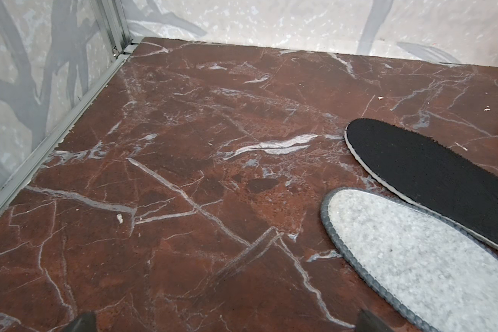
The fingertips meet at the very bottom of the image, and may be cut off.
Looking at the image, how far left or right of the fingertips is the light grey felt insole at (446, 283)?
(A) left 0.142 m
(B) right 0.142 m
(B) right 0.142 m
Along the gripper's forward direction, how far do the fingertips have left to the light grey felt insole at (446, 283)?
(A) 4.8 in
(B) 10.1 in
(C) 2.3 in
(C) 2.3 in
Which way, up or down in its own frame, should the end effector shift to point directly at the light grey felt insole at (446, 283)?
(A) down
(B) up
(A) down
